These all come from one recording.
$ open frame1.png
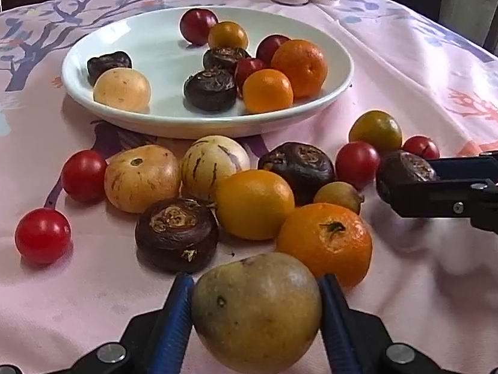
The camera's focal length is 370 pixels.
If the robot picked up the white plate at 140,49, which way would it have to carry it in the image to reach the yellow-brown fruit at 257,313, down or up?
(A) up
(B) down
B
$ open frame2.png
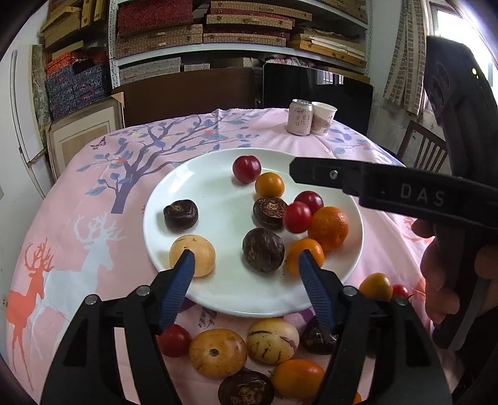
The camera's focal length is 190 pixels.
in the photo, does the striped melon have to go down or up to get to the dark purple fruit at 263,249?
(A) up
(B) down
A
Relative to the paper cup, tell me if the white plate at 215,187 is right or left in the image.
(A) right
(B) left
B
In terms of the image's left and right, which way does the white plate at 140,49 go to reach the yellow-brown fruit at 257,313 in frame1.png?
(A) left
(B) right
B
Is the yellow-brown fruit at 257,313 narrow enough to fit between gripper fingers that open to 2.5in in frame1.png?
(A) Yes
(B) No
A
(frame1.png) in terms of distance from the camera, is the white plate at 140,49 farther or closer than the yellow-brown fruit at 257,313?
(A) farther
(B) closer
A
